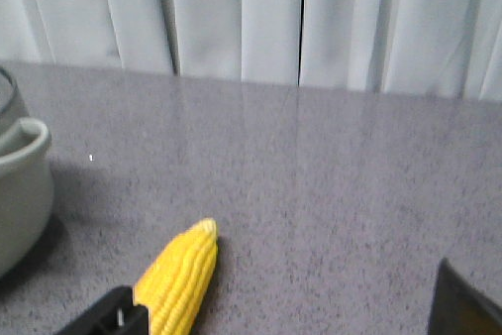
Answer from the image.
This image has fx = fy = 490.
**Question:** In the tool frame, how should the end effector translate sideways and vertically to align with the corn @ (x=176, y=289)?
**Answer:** It's 0.074 metres left and 0.115 metres down.

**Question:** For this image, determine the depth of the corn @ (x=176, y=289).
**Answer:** It's roughly 0.336 metres from the lens.

